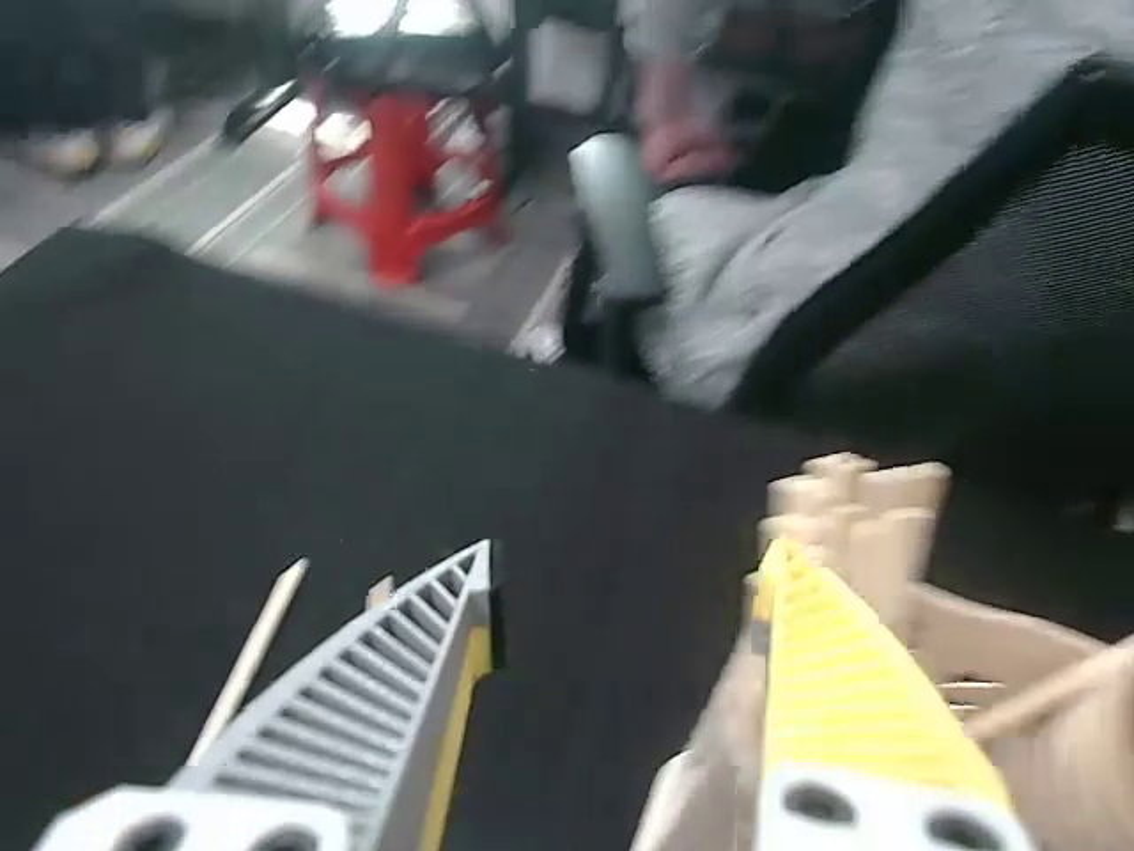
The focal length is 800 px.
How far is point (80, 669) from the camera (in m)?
0.332
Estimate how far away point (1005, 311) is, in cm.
47.9
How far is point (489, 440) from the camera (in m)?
0.436
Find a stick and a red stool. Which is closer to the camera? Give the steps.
Stick: pixel (257, 642), depth: about 34.7 cm
Red stool: pixel (403, 114), depth: about 140.9 cm
Comparison: 34.7 < 140.9
Closer to the camera: stick
